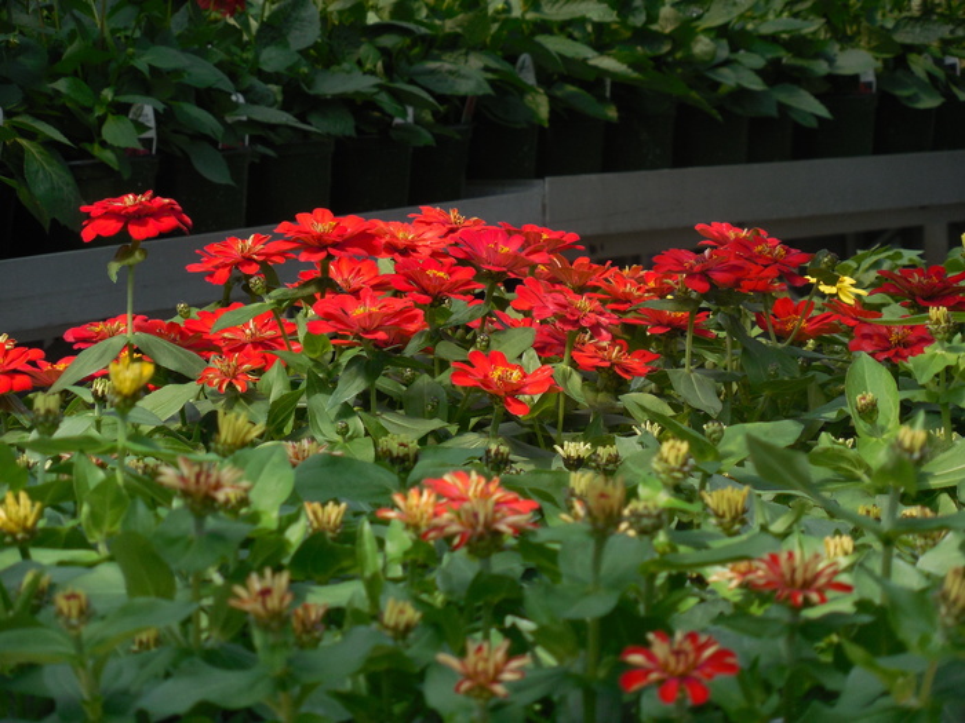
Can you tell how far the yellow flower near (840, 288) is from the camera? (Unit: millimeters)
1414
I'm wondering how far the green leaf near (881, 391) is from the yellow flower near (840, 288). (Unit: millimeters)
282
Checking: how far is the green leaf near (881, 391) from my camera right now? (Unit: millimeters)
1143
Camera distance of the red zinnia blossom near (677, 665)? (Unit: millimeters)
800
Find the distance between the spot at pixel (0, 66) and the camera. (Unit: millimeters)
1893
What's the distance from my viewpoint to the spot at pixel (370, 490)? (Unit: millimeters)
952
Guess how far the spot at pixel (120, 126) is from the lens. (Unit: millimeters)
1885
